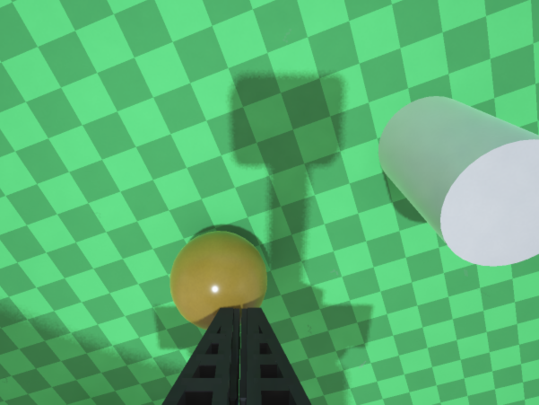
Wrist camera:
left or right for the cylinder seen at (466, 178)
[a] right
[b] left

a

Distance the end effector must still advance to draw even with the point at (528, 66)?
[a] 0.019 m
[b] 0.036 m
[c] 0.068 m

b

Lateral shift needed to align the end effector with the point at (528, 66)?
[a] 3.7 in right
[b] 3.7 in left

a

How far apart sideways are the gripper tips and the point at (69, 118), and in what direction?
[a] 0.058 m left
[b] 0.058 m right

a

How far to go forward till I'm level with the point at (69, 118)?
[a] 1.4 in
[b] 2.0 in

a

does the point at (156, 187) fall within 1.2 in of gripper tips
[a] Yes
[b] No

b

